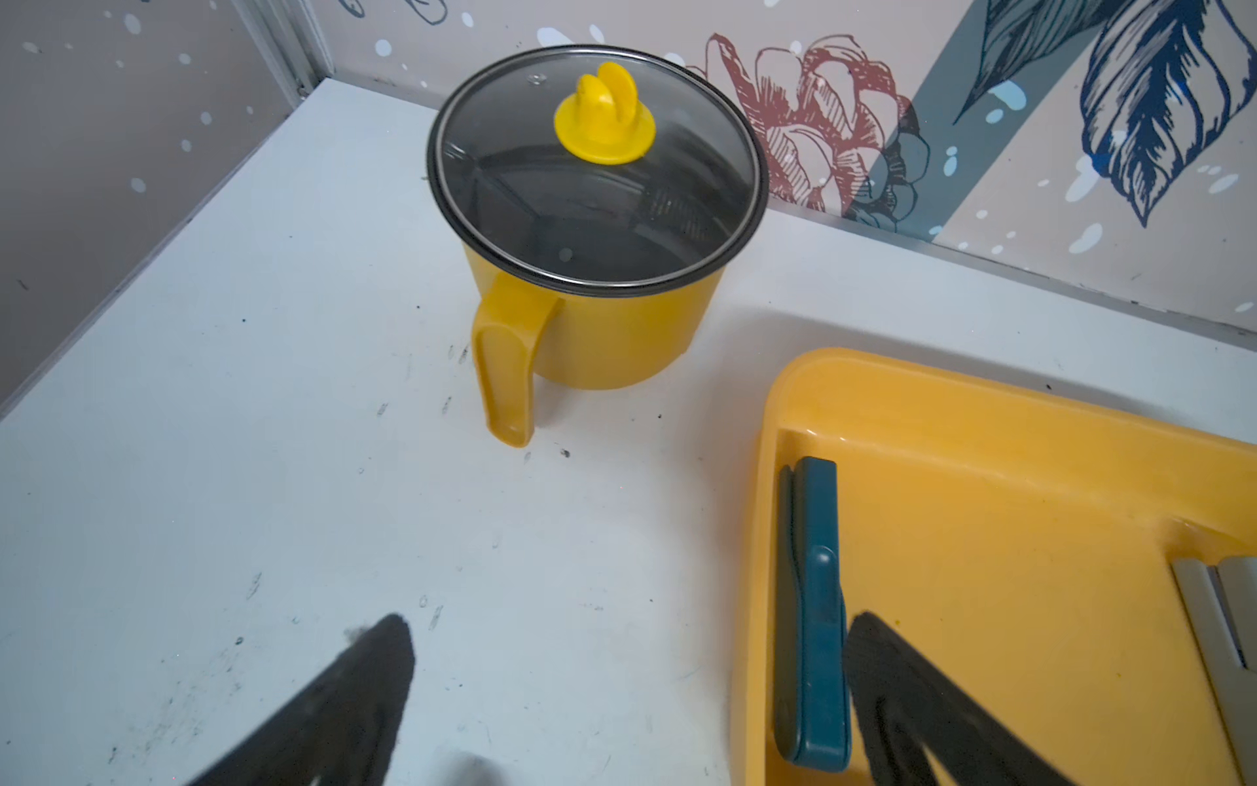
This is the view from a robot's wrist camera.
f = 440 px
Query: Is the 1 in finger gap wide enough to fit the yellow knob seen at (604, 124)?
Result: No
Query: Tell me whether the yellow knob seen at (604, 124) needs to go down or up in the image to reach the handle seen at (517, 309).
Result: down
